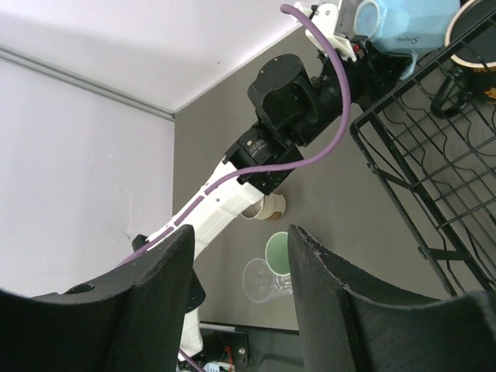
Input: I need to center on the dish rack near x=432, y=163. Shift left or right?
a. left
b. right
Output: b.
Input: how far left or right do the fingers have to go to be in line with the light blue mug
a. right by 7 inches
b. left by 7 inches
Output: a.
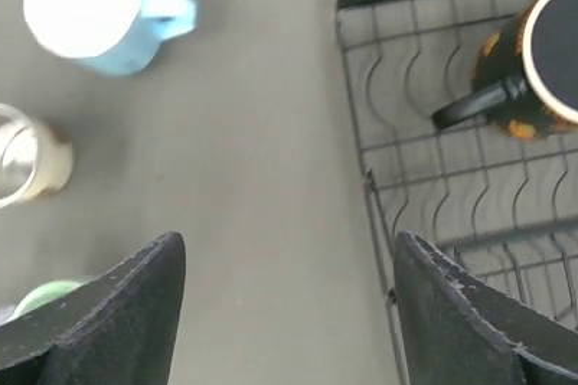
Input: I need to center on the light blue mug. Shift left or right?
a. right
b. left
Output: b.
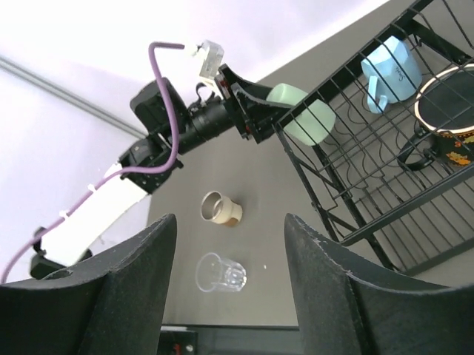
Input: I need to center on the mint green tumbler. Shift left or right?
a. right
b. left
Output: a.
